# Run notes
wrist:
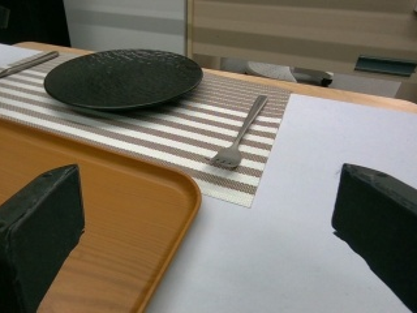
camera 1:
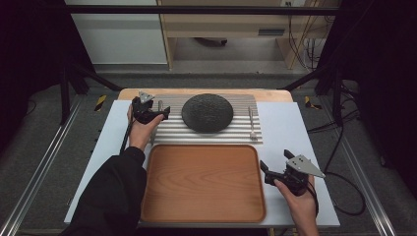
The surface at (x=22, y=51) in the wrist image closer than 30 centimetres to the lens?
no
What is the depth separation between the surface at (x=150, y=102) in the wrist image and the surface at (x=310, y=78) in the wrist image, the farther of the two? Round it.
about 165 centimetres
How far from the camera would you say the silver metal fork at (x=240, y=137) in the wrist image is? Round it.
about 30 centimetres
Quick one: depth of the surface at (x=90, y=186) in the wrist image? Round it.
about 22 centimetres
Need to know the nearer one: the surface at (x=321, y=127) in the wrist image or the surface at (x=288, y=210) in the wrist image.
the surface at (x=288, y=210) in the wrist image
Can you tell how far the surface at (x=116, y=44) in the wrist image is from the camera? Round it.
about 158 centimetres
